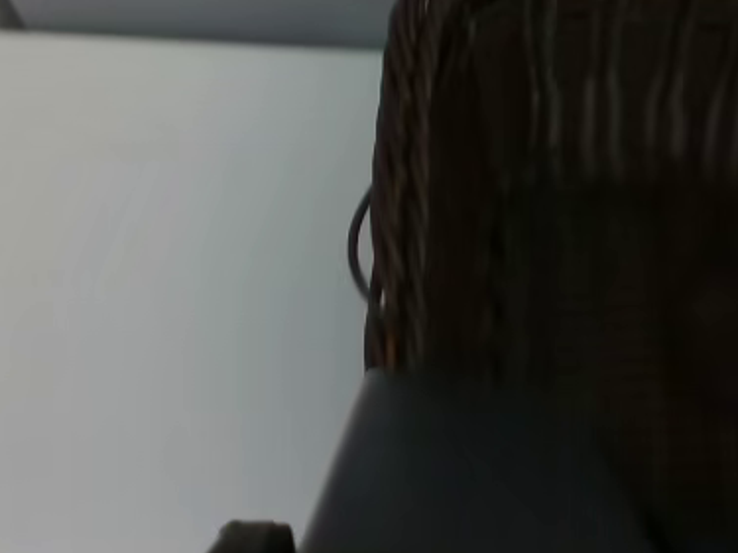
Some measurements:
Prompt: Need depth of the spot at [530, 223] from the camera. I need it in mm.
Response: ~407 mm.

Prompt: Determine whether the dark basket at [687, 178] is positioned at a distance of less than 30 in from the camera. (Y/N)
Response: Y.

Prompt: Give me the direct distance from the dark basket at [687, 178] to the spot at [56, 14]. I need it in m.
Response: ~0.265 m.

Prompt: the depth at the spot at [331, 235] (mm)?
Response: ~416 mm.

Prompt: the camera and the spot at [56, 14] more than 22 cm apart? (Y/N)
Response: Y.

